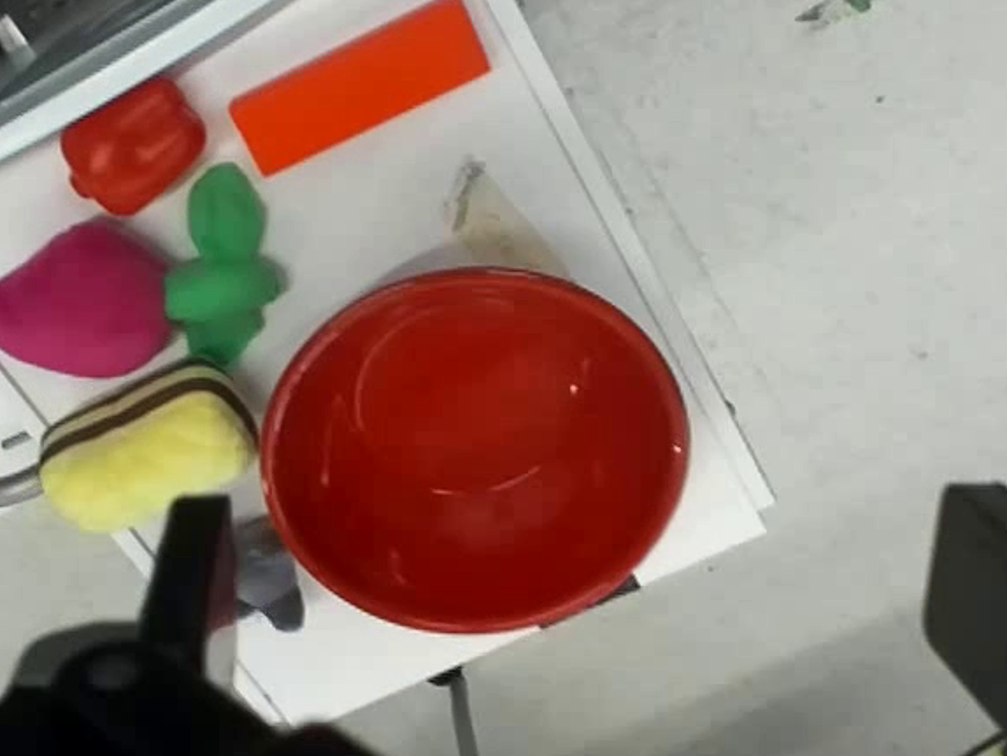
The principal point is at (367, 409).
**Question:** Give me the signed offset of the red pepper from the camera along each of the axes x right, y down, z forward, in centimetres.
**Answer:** [-7.5, -8.7, 43.6]

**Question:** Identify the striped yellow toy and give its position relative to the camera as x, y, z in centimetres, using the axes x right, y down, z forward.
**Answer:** [-7.9, 2.0, 48.6]

